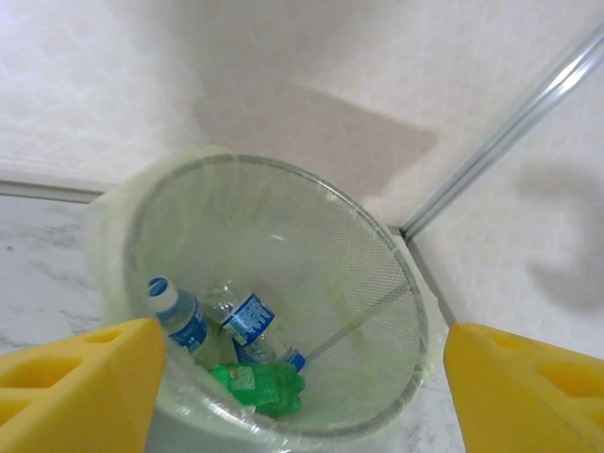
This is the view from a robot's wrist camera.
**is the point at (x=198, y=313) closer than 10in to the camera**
no

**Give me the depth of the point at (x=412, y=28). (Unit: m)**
Looks like 0.523m.

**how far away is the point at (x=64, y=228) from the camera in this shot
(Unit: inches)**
The point at (x=64, y=228) sits about 20.9in away.

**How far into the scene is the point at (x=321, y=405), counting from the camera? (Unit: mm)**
386mm, roughly.

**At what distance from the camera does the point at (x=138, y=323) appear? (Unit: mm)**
Roughly 87mm.

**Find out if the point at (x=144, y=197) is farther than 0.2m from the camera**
yes

